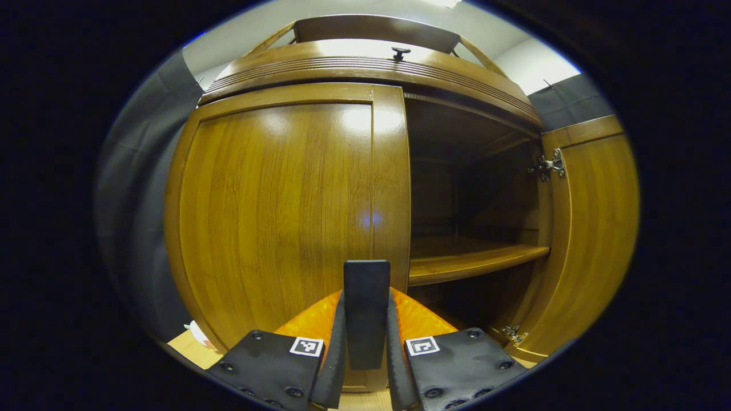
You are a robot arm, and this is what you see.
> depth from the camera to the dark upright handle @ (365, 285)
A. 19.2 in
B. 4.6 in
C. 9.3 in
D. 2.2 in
B. 4.6 in
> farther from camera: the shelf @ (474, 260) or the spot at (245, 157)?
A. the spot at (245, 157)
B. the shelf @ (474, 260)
B. the shelf @ (474, 260)
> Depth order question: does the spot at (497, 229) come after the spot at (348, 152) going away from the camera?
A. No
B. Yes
B. Yes
